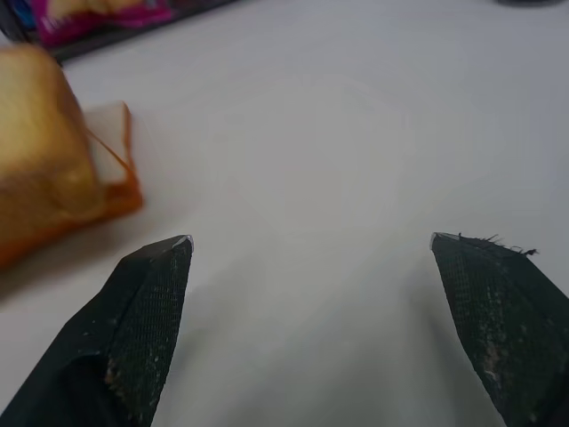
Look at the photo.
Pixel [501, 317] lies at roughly 69 mm from the camera.
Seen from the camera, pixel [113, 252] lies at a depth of 142 mm.
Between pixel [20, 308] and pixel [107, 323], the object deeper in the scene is pixel [20, 308].
